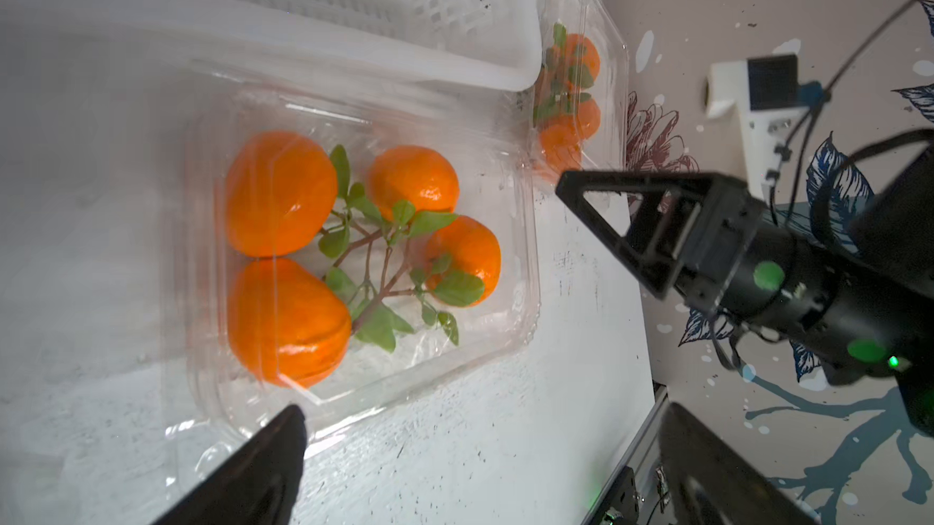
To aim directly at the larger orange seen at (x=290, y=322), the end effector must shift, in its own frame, down.
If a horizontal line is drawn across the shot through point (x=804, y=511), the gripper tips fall above it.
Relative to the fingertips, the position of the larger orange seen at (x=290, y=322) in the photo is higher.
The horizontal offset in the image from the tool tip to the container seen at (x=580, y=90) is 11.3 cm right.
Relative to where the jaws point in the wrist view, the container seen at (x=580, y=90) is 2.5 cm up.
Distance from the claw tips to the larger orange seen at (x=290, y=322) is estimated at 10.6 cm.
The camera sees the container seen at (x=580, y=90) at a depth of 40.5 cm.
